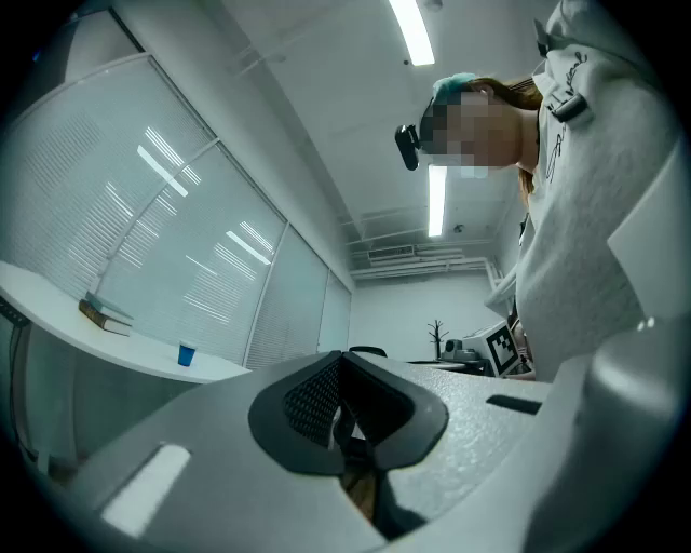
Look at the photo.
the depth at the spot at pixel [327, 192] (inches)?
The camera is 105.5in from the spot at pixel [327, 192].
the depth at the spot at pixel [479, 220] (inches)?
The camera is 95.9in from the spot at pixel [479, 220].
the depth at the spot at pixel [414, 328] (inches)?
The camera is 110.5in from the spot at pixel [414, 328].
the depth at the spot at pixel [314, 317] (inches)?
The camera is 82.3in from the spot at pixel [314, 317].
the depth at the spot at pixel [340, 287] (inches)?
The camera is 117.7in from the spot at pixel [340, 287].
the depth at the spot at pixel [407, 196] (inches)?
The camera is 96.3in from the spot at pixel [407, 196].
